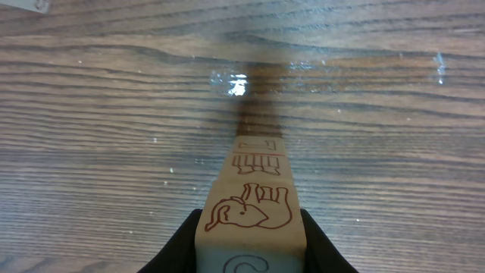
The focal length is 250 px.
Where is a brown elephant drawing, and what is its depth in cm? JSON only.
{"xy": [260, 208], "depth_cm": 8.2}
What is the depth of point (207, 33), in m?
0.139
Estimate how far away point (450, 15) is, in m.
0.128
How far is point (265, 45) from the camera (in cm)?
13.9
